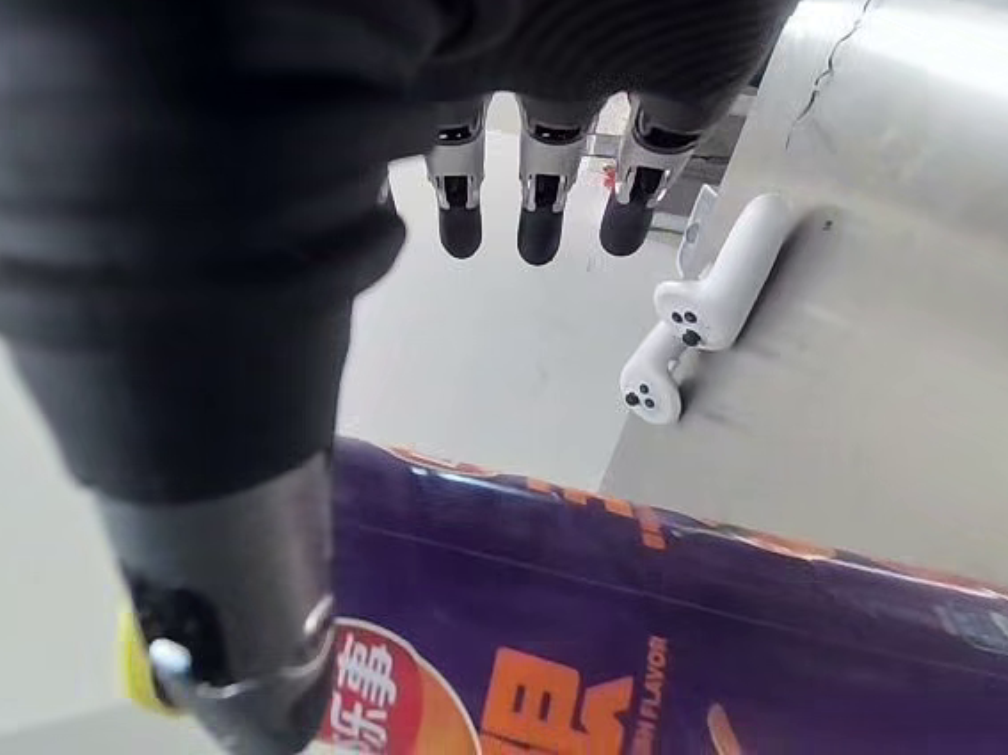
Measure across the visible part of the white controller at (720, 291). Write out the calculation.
Actual size ~ 12.5 cm
Endpoints: (674, 333), (790, 228)
Apparent size = sqrt((790 - 674)**2 + (333 - 228)**2) = 156 px
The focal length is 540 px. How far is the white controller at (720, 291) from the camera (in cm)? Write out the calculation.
Distance from the camera = focal length * actual size / apparent size = 540 * 12.5 / 156 = 43.3 cm
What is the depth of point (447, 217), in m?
0.187
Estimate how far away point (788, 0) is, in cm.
6.7
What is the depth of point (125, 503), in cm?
6.4
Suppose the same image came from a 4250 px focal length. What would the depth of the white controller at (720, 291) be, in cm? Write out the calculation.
Distance from the camera = focal length * actual size / apparent size = 4250 * 12.5 / 156 = 340.5 cm
